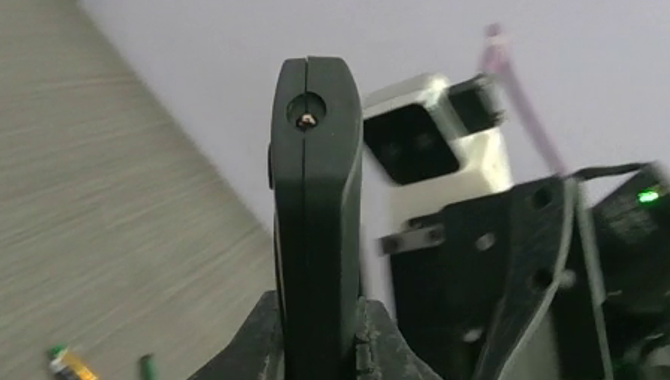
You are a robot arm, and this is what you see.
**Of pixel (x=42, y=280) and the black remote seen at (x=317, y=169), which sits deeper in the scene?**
pixel (x=42, y=280)

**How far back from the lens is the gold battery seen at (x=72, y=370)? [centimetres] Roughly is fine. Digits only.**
49

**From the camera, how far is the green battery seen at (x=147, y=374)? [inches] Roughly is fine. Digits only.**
22

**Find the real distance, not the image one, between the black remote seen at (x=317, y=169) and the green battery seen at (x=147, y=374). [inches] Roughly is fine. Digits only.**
20

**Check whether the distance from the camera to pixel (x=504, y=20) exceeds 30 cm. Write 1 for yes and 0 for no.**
1

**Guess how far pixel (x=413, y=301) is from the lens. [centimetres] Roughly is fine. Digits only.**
28

